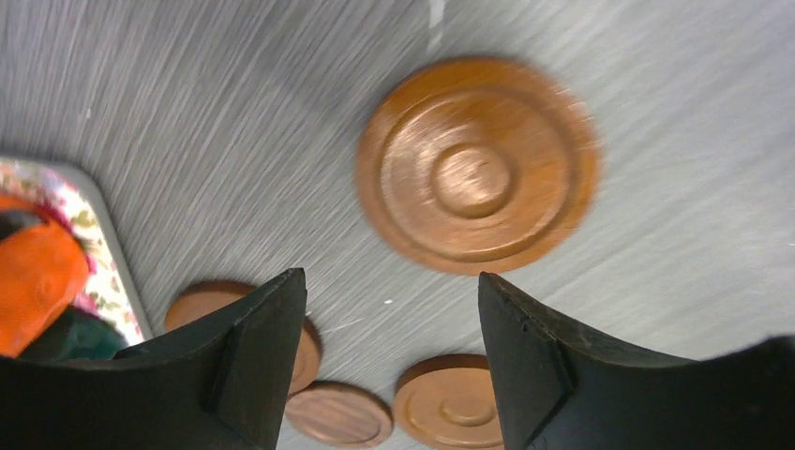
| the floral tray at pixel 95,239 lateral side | left |
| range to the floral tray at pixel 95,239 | 9.3 inches |
